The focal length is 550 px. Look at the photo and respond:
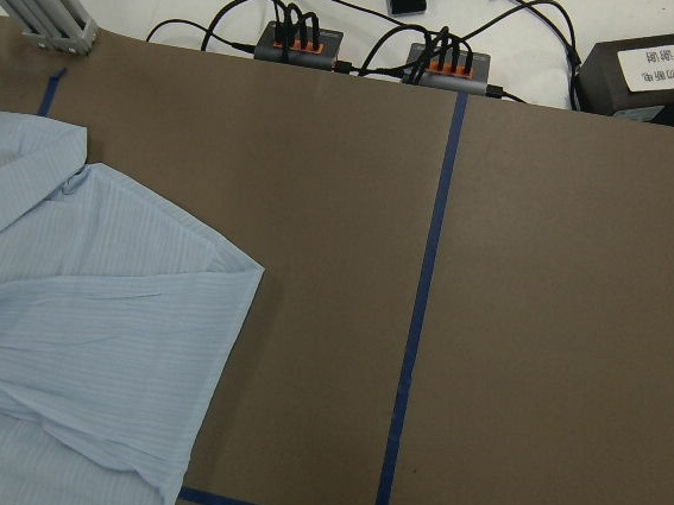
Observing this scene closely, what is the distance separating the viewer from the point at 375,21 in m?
0.676

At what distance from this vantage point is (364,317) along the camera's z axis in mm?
472

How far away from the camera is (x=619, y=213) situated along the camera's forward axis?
1.588 feet

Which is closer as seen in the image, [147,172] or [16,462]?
[16,462]

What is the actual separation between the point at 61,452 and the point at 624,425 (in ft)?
1.498

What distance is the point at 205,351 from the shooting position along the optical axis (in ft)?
1.517

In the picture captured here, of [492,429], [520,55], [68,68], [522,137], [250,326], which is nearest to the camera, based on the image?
[492,429]

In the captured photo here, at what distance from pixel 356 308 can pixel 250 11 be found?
0.430 metres

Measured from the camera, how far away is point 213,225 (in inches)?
19.83

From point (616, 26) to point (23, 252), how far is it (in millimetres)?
694

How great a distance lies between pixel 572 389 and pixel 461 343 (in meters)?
0.095

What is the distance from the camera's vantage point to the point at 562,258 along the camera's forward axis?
47.6 cm

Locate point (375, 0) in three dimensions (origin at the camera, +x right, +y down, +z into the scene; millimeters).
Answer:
(47, -314, 685)

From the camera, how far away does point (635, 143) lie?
1.643ft

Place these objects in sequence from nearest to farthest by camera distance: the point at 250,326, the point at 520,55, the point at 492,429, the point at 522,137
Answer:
the point at 492,429 → the point at 250,326 → the point at 522,137 → the point at 520,55

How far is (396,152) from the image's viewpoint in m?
0.513

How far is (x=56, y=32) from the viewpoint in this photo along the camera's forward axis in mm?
529

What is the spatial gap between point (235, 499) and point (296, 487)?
0.160 ft

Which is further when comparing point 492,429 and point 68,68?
point 68,68

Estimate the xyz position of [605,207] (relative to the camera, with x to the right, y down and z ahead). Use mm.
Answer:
(238, -40, 486)

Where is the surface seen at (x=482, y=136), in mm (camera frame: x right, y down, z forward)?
(135, -109, 512)

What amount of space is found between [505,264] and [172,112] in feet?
1.135

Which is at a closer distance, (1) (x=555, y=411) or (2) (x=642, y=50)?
(1) (x=555, y=411)
